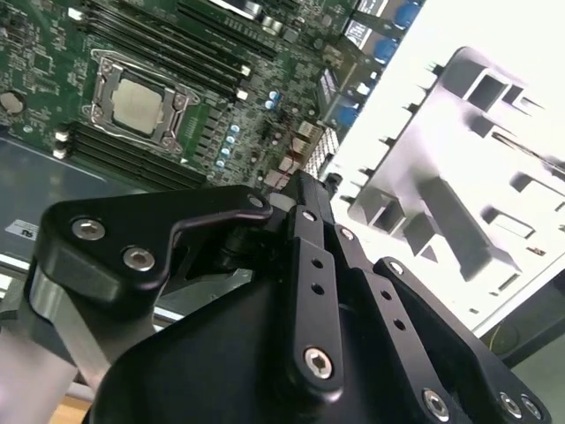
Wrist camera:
Let me know the depth of the surface at 330,192. -> 20.7 cm.
Let me know the depth of the surface at 328,106. -> 23.0 cm.
Let me know the depth of the surface at 462,287. -> 47.0 cm.
Let me know the depth of the surface at 398,133. -> 36.0 cm.
Let me know the depth of the surface at 48,30. -> 30.4 cm.
Let me know the depth of the surface at 500,155. -> 36.1 cm.
Estimate how far from the lens the surface at 264,170 is. -> 36.7 cm.
How far would I have to move to get from the surface at 328,106 to the surface at 264,170 in a straight line? -> 14.8 cm.
